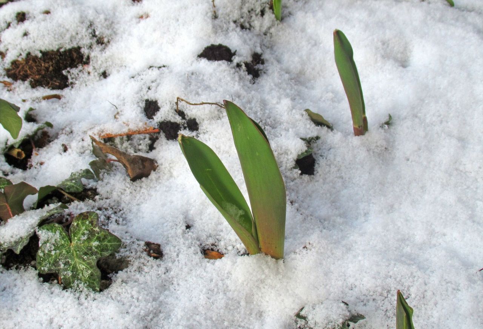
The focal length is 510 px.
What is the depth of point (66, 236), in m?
0.312
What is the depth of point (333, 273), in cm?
31.2
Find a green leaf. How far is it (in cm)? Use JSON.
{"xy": [260, 181], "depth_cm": 27.4}
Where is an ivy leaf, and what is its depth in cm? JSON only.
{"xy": [75, 250], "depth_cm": 30.9}
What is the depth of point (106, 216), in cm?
34.4
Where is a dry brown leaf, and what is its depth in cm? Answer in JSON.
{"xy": [129, 161], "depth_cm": 36.5}
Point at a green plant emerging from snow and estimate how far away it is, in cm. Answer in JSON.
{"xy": [255, 181], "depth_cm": 27.4}
